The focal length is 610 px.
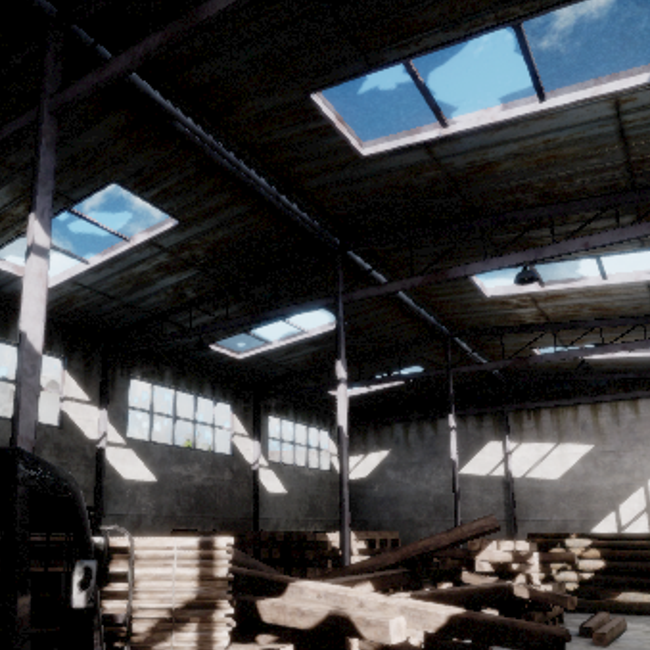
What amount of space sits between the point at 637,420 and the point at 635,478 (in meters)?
2.25

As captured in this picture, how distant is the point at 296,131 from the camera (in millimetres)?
10734

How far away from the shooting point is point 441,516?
2768 cm

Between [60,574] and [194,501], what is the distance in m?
17.7

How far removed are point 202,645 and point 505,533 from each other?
81.8 ft

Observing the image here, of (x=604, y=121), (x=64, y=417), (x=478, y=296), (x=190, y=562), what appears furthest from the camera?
(x=478, y=296)

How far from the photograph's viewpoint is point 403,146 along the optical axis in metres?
11.0

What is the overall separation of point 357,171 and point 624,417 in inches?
743

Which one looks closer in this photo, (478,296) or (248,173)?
(248,173)

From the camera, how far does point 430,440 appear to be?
95.1 ft

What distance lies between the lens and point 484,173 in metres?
11.8

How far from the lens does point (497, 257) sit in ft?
42.7

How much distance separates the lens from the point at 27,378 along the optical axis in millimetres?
6677

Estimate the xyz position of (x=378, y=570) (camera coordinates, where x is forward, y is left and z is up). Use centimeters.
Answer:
(953, -84, -395)

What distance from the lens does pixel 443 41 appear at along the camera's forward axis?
28.7 ft

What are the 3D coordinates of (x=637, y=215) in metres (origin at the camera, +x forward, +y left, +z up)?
(13.15, -5.96, 1.99)

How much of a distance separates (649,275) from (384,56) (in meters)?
10.4

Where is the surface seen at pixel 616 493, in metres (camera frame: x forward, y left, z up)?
(24.91, -11.28, -6.78)

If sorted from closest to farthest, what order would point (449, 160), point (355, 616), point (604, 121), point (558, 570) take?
point (355, 616)
point (604, 121)
point (449, 160)
point (558, 570)

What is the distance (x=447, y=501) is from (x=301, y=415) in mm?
7643

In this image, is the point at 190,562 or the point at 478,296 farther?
the point at 478,296

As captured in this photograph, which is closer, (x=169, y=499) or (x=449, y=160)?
(x=449, y=160)

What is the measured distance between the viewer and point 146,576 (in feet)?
12.9
